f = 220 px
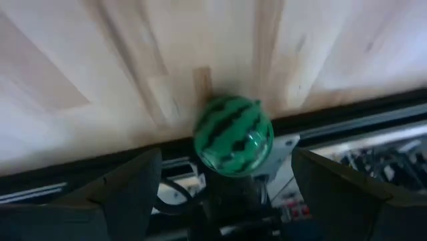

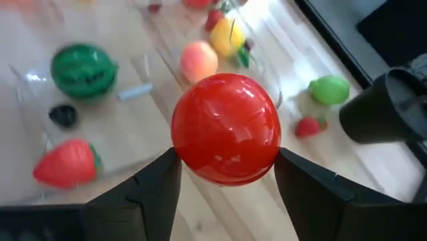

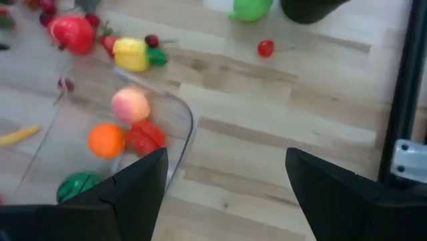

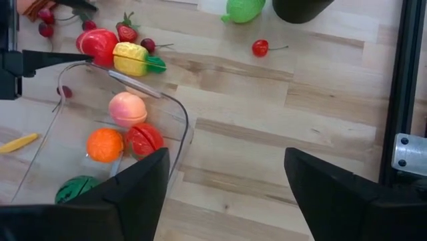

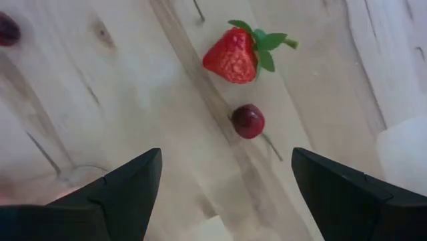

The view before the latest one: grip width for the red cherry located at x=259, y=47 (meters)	0.025
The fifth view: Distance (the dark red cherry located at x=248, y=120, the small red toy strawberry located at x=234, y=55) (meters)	0.041
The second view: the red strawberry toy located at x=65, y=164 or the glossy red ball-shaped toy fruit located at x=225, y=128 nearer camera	glossy red ball-shaped toy fruit
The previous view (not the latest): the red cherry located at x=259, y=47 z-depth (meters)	0.333
